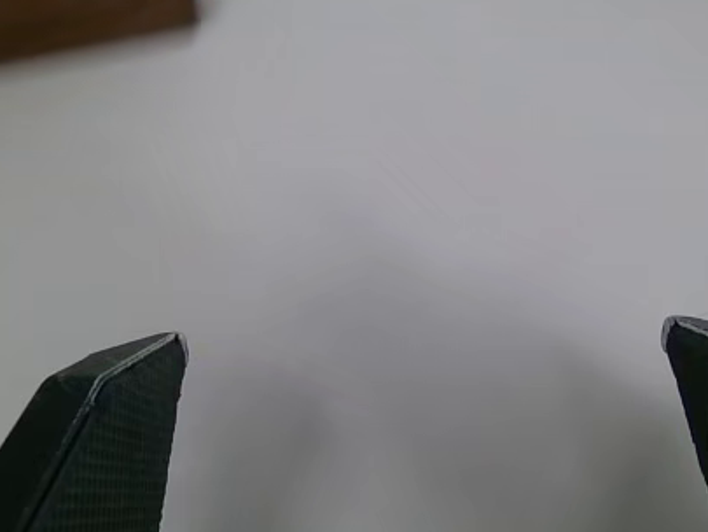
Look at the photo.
the spot at pixel x=79, y=517 depth estimate (cm)	6.5
more distant of the spot at pixel x=205, y=11 / the spot at pixel x=289, y=466	spot at pixel x=205, y=11
front-most of the spot at pixel x=163, y=464, the spot at pixel x=37, y=406	spot at pixel x=37, y=406
depth to the spot at pixel x=13, y=527 (cm)	5.7
